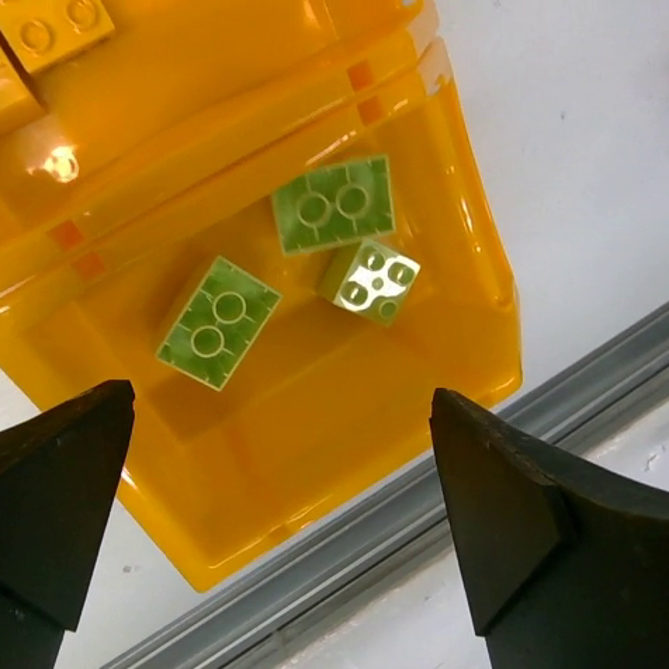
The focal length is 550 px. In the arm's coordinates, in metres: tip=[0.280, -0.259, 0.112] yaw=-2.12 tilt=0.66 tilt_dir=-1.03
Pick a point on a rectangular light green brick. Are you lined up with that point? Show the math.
Rectangular light green brick: pixel (231, 307)
Where the gripper would land if lowered vertically: (221, 322)
Offset right in the image ≈ 0.004 m
Offset up in the image ≈ 0.005 m
Image right, in the arm's axes = (cos(yaw), sin(yaw)) = (cos(-2.12), sin(-2.12)) = (-0.522, -0.853)
Image up, in the arm's axes = (-sin(yaw), cos(yaw)) = (0.853, -0.522)
Move = offset right × image right + offset up × image up = 0.004 × (-0.522, -0.853) + 0.005 × (0.853, -0.522) = (0.002, -0.006) m
Target = tip + move = (0.280, -0.259) + (0.002, -0.006) = (0.282, -0.265) m
Distance to move = √(0.002² + (-0.006)²) = 0.006 m
Lined up (within 0.02 m)? 0.006 < 0.02, so yes
